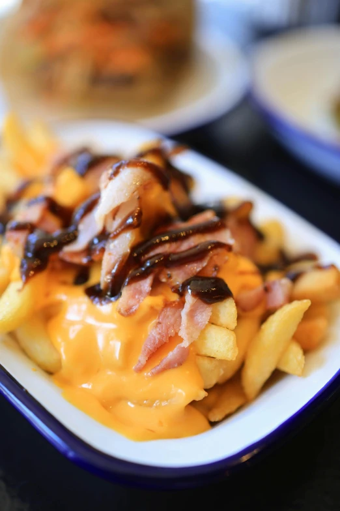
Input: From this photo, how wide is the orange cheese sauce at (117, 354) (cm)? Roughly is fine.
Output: Best guess: 11 cm.
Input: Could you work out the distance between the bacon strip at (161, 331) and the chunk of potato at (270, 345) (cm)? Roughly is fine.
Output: approx 6 cm
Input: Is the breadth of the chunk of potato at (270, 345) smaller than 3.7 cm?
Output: Yes.
